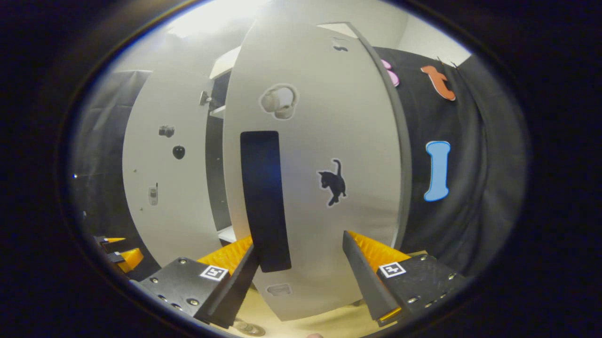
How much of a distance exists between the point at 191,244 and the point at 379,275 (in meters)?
0.458

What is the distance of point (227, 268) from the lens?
0.238ft

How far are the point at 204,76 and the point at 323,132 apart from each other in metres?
0.520

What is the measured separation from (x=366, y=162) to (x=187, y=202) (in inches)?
16.86

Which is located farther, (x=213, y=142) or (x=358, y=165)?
(x=213, y=142)

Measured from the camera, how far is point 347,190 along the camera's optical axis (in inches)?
5.71

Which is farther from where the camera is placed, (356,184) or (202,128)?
(202,128)

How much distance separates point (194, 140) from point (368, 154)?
44.3 cm

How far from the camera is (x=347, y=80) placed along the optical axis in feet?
0.462

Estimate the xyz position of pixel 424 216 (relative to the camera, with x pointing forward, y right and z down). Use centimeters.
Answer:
(44.3, 51.5, 20.7)

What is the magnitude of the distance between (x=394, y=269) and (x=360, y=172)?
11.0 cm

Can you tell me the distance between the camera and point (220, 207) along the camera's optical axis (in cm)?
43.4

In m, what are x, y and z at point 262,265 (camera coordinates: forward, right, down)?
(0.114, -0.037, 0.100)

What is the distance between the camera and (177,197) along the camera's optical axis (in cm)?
28.8

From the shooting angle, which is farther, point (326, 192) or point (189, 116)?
point (189, 116)

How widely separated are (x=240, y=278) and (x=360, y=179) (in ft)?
0.479

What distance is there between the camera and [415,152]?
1.493 feet

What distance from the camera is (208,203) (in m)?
0.386

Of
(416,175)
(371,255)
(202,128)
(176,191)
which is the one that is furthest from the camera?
(416,175)

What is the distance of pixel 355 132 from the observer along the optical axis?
0.144 metres

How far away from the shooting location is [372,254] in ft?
0.298

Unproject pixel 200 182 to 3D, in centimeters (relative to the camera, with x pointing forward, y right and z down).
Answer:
(36.8, -29.7, 3.2)

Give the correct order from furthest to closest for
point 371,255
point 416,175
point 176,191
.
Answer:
1. point 416,175
2. point 176,191
3. point 371,255
